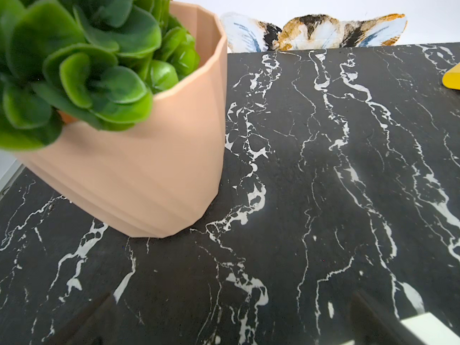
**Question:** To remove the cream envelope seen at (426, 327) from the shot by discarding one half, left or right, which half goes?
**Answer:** right

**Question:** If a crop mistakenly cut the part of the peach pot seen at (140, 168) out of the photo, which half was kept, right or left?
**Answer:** right

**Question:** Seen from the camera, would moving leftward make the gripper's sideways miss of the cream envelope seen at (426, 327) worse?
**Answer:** yes

